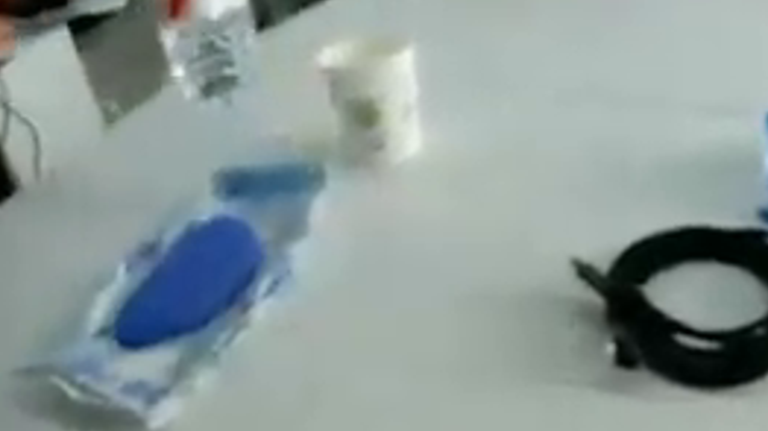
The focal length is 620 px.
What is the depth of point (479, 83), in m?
0.51
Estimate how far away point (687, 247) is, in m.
0.29
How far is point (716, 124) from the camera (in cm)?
39.6
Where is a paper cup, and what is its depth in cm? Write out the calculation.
Position in the image: (373, 80)
Opposite edges: (336, 106), (417, 94)
Size in pixels = sqrt((417 - 336)**2 + (106 - 94)**2) = 82 px
Physical size ~ 5.5 cm
Distance = focal length * physical size / size in pixels = 620 * 5.5 / 82 = 41.6 cm
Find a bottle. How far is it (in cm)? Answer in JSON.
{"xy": [209, 36], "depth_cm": 35.1}
